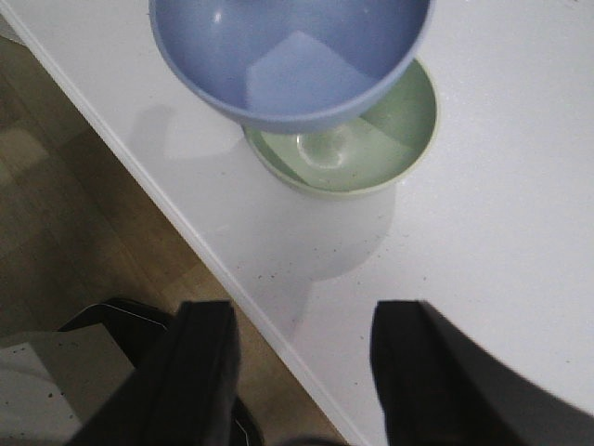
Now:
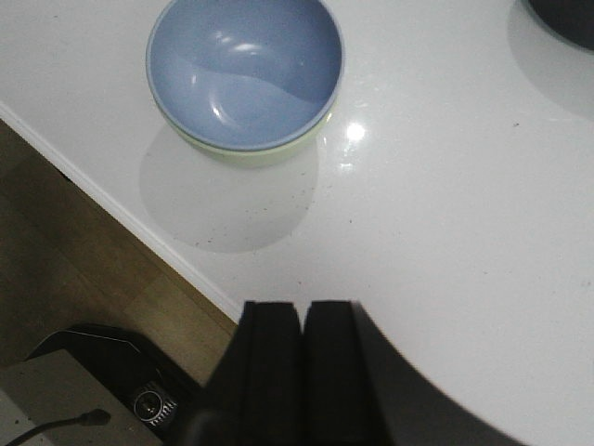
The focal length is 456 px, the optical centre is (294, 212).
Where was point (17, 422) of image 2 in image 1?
[50, 395]
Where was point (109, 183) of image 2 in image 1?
[181, 198]
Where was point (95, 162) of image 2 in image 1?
[169, 173]
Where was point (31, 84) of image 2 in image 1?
[115, 82]
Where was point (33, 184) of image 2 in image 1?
[92, 154]
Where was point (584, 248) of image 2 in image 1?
out of view
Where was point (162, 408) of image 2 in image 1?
hidden
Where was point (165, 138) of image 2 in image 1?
[242, 158]
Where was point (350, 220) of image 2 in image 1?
[426, 275]
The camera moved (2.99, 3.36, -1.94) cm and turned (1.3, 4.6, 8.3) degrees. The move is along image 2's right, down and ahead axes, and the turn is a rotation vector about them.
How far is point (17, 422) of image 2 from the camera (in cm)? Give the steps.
Match in image 1: (50, 395)
Lens distortion: small
Without the rotation = (50, 395) rotated by (-1.3, -4.6, -8.3) degrees = (30, 454)
Shift in y = 454 - 422 = 32 px
Pixels from centre = 454 - 212 = 242 px
Depth = (focal length × move down - pixels from centre × move ahead) / shift = (456 × 3.36 - 242 × (-1.94)) / 32 = (1532.16 - (-469.48)) / 32 = 2001.64 / 32 = 62.6 cm
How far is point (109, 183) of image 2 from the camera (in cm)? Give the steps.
Match in image 1: (181, 198)
Lens distortion: small
Without the rotation = (181, 198) rotated by (-1.3, -4.6, -8.3) degrees = (141, 228)
Shift in y = 228 - 183 = 45 px
Pixels from centre = 228 - 212 = 16 px
Depth = (focal length × move down - pixels from centre × move ahead) / shift = (456 × 3.36 - 16 × (-1.94)) / 45 = (1532.16 - (-31.04)) / 45 = 1563.2 / 45 = 34.7 cm
